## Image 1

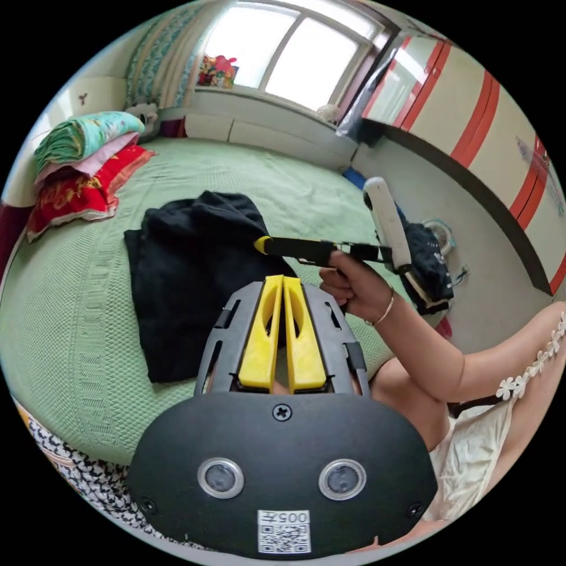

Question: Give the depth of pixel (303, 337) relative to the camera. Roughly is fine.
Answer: 8 cm

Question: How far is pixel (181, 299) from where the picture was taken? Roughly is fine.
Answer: 19 cm

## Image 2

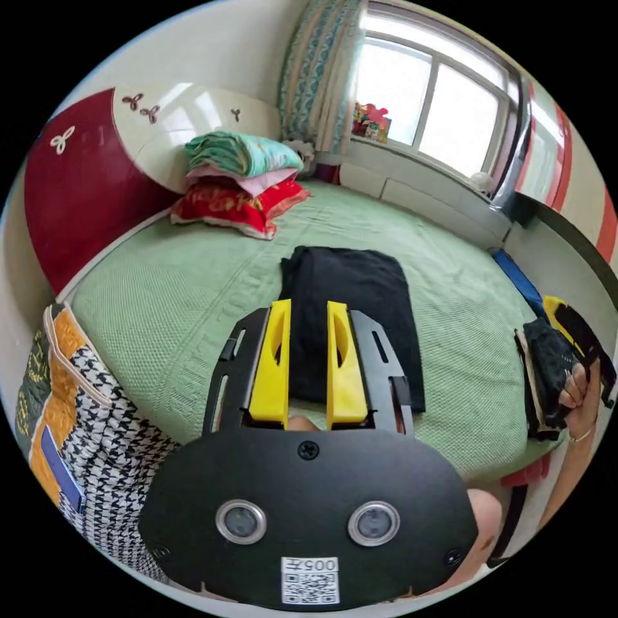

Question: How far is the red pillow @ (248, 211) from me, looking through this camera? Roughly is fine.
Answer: 45 cm

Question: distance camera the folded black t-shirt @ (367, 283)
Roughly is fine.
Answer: 35 cm

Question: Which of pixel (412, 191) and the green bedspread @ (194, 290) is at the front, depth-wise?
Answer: The green bedspread @ (194, 290)

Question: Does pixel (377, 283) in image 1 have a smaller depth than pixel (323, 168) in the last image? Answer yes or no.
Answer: Yes

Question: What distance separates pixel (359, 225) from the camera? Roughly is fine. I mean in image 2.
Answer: 63 cm

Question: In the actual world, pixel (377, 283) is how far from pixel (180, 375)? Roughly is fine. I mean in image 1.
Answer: 26 cm

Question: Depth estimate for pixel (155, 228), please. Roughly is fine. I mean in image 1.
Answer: 22 cm

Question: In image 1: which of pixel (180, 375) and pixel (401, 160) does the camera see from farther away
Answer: Pixel (401, 160)

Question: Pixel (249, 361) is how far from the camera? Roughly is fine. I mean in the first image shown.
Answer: 7 cm

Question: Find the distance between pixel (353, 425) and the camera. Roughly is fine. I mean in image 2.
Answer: 6 cm

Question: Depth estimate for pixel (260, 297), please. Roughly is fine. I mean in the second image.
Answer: 31 cm

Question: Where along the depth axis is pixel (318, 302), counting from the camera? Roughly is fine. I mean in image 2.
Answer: 29 cm

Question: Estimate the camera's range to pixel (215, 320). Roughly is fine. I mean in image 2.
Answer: 26 cm

